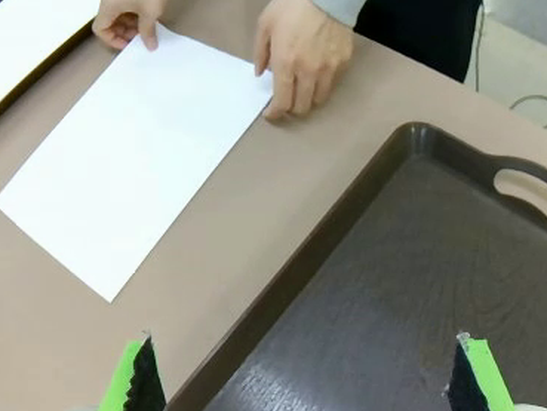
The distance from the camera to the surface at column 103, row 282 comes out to 472 millimeters.
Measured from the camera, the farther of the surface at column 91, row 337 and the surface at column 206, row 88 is the surface at column 206, row 88.
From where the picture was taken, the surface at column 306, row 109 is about 508 millimeters away.
